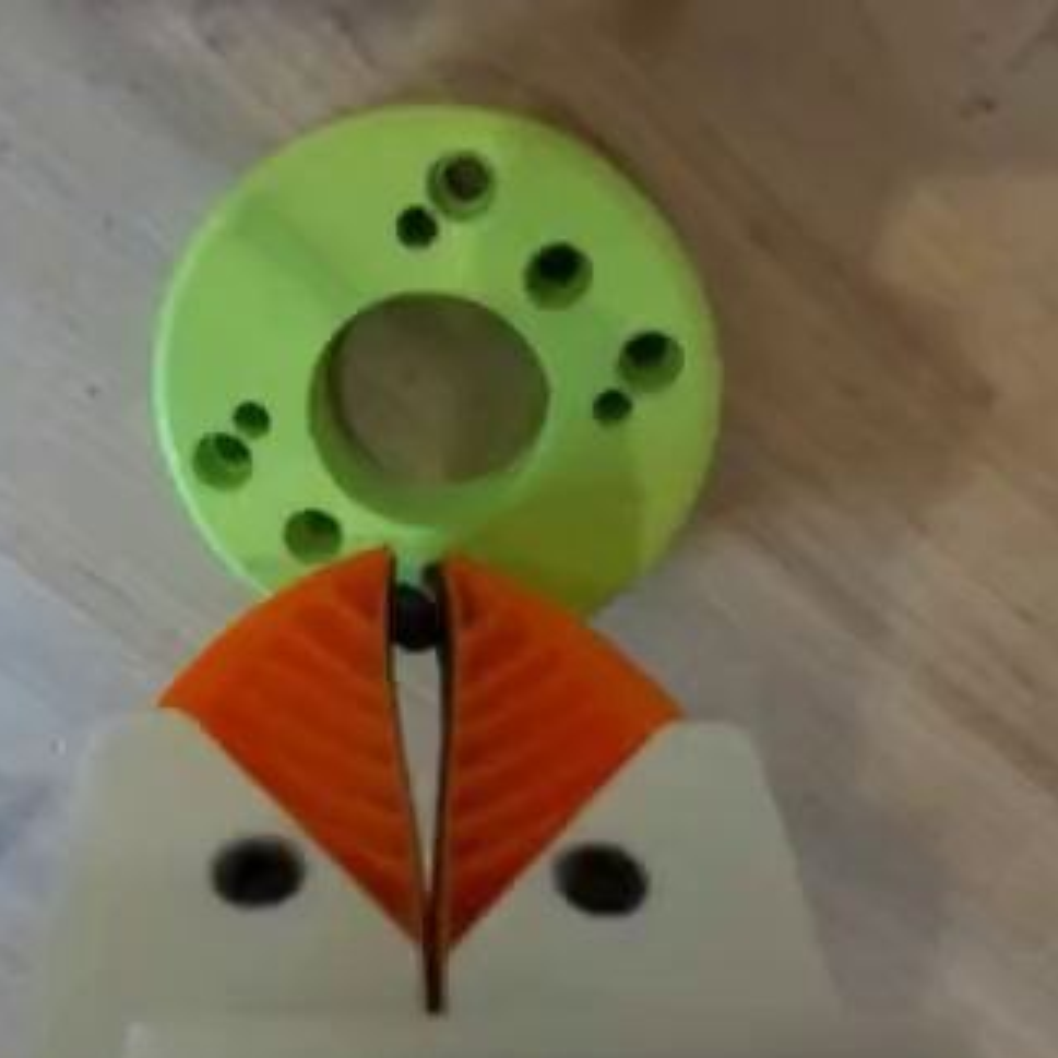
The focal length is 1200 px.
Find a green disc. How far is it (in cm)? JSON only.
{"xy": [430, 198], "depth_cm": 18.8}
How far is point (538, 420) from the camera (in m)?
0.21
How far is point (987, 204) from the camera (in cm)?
19.0
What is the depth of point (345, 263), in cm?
18.4
